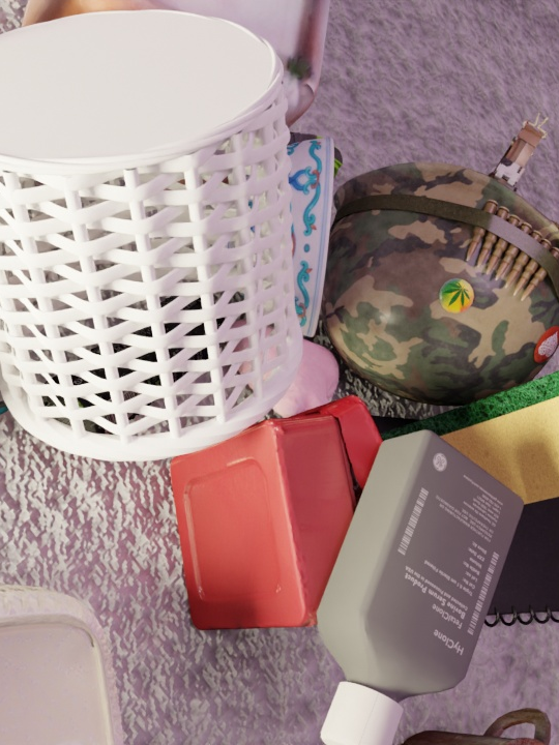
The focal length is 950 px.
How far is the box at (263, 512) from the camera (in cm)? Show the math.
Edge pixels: (274, 418), (274, 628)
Real span ≈ 13.6 cm
Span in the image = 628 - 418 = 210 px
Distance from the camera = focal length · real span / span in the image = 950 · 13.6 / 210 = 61.5 cm
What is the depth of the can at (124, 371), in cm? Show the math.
Edge pixels: (96, 433), (238, 292)
Real span ≈ 13.5 cm
Span in the image = √((238 - 96)² + (433 - 292)²) = 200 px
Distance from the camera = focal length · real span / span in the image = 950 · 13.5 / 200 = 64.1 cm
